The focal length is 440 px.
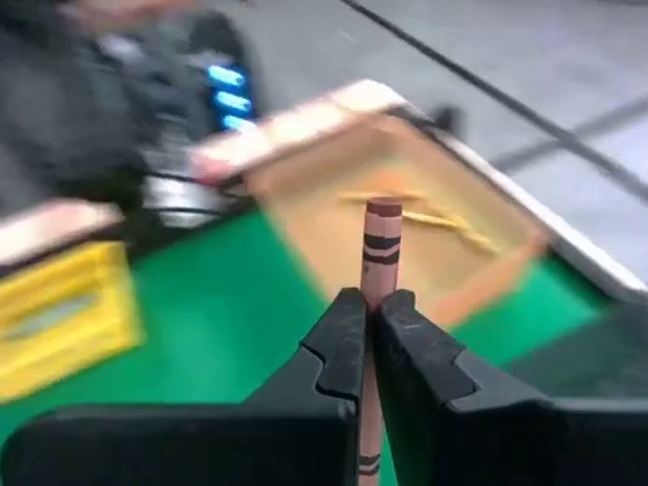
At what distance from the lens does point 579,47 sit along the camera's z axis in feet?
7.442

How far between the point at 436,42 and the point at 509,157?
114.7 cm

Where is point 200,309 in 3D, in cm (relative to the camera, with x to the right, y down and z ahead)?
(-12.8, 6.9, 46.0)

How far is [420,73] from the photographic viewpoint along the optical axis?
2347mm

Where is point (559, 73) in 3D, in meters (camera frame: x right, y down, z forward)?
(1.179, -0.847, 2.140)

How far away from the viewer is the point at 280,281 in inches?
18.39

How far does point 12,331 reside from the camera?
0.463m

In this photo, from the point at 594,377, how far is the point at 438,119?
35.7 cm

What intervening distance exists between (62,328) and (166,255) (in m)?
0.130

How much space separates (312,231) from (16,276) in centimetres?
31.1

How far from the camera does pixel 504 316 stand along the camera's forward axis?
39.4 cm

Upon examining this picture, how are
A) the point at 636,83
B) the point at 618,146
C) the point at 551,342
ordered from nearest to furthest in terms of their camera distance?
1. the point at 551,342
2. the point at 618,146
3. the point at 636,83

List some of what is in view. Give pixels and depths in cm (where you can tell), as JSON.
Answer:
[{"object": "reddish-brown crayon", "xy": [381, 243], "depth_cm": 9.7}, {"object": "tan tray", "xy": [409, 231]}]

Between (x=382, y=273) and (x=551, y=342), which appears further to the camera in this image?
(x=551, y=342)

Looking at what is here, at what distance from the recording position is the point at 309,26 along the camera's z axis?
302.2cm

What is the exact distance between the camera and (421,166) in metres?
0.516

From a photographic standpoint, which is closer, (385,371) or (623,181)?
(385,371)

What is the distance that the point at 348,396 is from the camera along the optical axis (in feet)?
0.196
